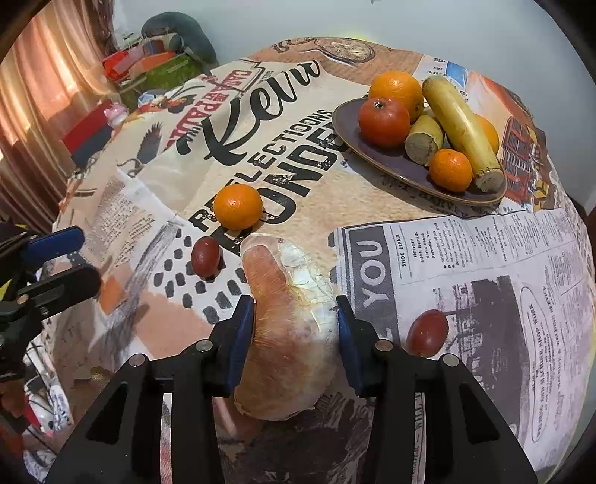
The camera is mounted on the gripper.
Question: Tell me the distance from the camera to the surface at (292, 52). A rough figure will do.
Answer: 13 inches

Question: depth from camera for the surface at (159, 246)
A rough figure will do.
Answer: 6 inches

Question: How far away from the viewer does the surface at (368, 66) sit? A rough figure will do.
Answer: 12 inches

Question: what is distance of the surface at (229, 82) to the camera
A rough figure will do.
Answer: 12 inches

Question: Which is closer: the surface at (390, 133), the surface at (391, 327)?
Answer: The surface at (391, 327)

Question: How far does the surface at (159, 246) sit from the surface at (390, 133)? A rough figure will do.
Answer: 8 inches

